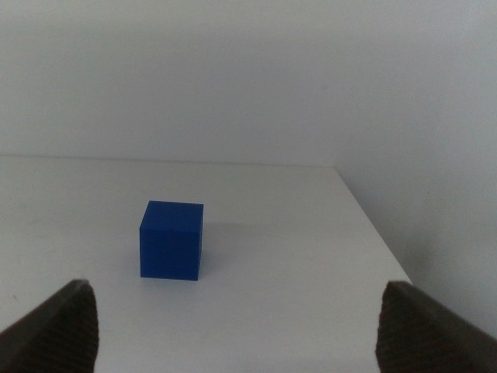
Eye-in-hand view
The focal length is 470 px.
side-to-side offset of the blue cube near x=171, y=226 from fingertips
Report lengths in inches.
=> For the blue cube near x=171, y=226: 1.8 inches left.
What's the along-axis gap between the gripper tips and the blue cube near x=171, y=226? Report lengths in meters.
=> Approximately 0.261 meters.
